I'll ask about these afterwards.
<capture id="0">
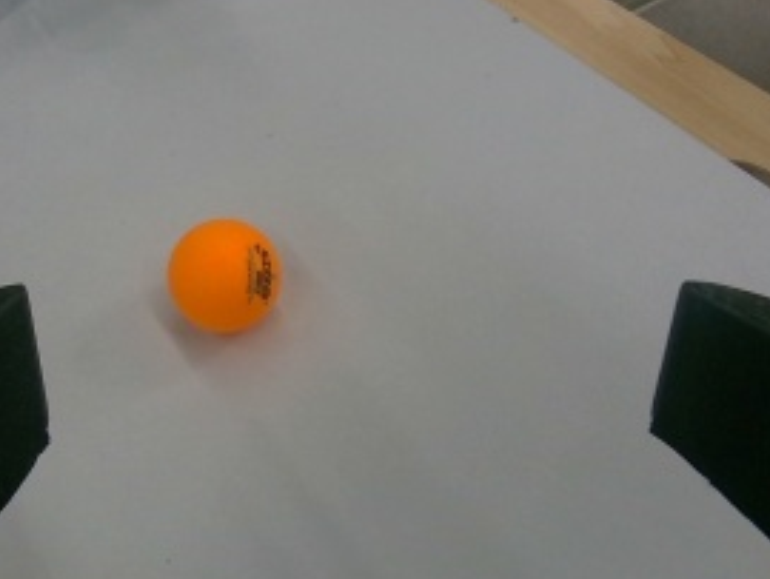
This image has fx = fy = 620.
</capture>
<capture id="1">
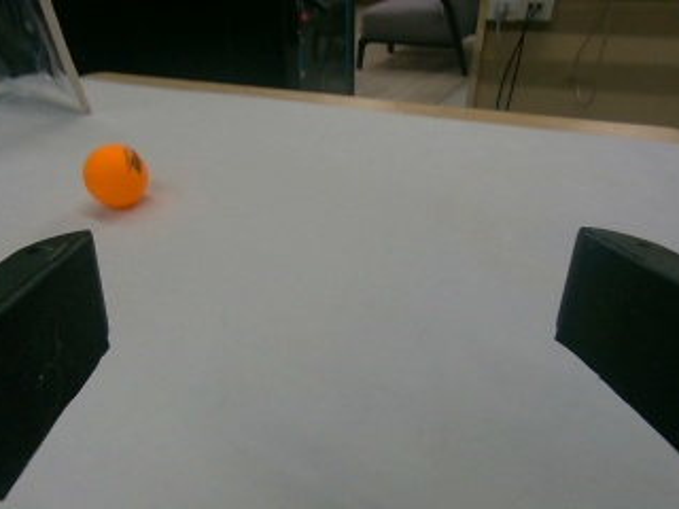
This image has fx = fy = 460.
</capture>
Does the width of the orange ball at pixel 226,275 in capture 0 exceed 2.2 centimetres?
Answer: yes
